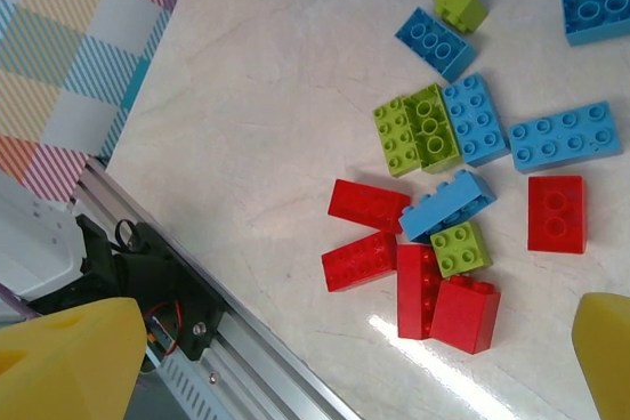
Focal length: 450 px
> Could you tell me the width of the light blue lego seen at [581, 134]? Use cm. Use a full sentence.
The estimated width of the light blue lego seen at [581, 134] is 3 cm.
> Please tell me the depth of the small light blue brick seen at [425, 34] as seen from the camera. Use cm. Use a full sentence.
The small light blue brick seen at [425, 34] lies at roughly 37 cm from the camera.
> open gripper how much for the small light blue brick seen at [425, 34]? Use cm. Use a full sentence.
The real-world width of the small light blue brick seen at [425, 34] is close to 3 cm.
